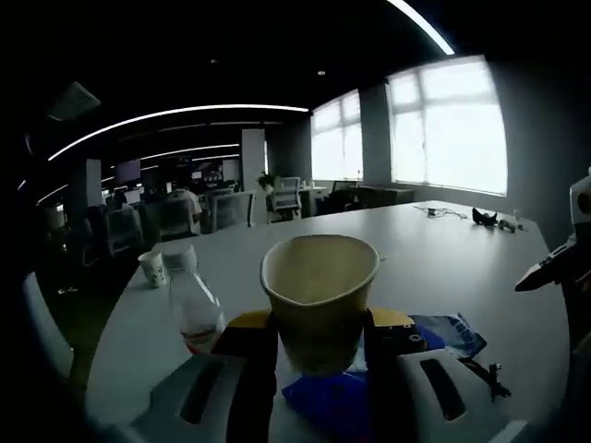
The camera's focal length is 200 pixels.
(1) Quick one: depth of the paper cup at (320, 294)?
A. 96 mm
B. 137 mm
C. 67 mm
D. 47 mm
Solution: B. 137 mm
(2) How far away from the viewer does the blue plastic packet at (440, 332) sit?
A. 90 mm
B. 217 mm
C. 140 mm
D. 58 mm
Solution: B. 217 mm
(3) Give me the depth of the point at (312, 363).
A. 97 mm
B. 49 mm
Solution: A. 97 mm
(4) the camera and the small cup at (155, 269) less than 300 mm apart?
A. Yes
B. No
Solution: B. No
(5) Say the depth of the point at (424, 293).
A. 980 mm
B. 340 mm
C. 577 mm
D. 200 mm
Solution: B. 340 mm
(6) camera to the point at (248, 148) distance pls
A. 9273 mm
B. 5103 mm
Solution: B. 5103 mm
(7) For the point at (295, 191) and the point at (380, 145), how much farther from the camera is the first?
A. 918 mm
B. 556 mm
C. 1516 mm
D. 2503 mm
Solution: B. 556 mm
